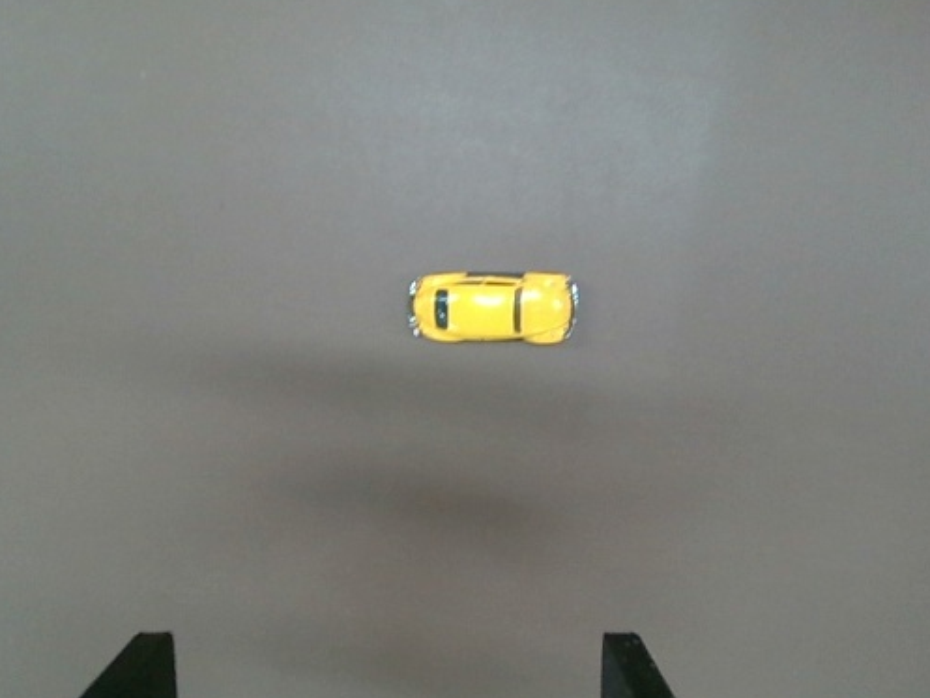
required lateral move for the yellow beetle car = right
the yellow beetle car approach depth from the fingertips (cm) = 29
